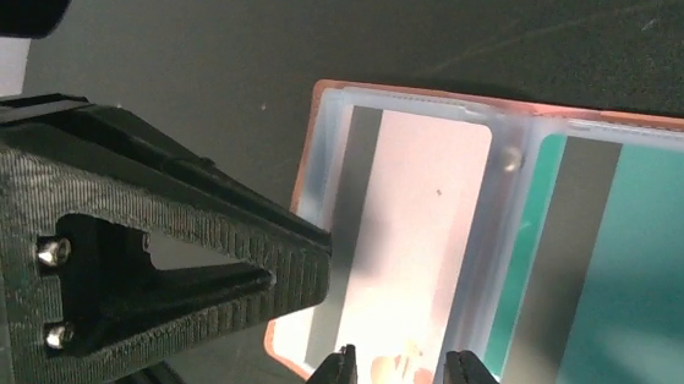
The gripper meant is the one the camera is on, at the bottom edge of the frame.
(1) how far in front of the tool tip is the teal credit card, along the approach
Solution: roughly 7 mm
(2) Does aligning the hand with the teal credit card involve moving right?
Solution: yes
